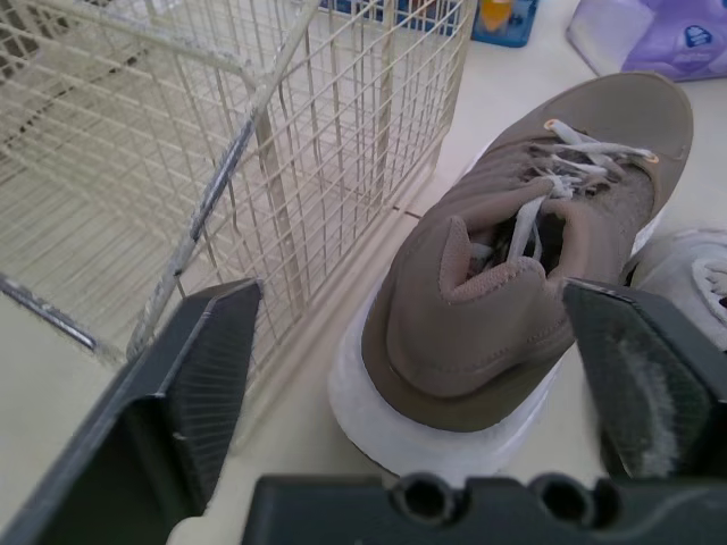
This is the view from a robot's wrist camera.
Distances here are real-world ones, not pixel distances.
The segment joining the point at (304,299) and the point at (709,472) has a length of seven inches.
The distance between the camera and the point at (18,252) comes out to ten inches.
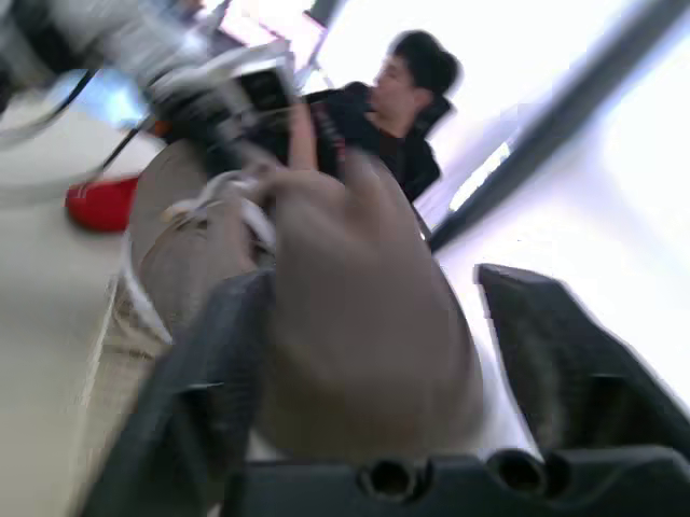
The segment joining the point at (180,478) and the point at (69,483) has a length of twelve inches.
The distance between the camera and the point at (557,114) comes out to thirty-eight inches.
